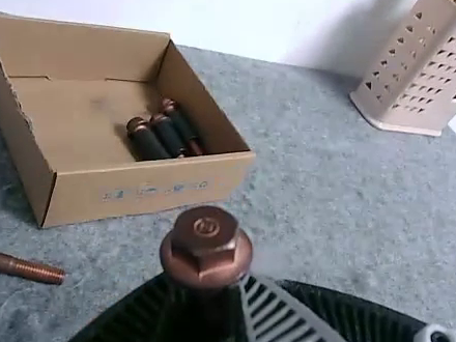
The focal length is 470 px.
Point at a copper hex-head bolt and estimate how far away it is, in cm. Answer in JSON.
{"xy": [205, 251], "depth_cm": 10.7}
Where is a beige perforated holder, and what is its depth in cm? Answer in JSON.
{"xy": [440, 56], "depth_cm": 54.0}
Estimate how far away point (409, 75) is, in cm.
55.6
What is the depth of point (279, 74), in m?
0.557
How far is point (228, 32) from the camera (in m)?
0.535
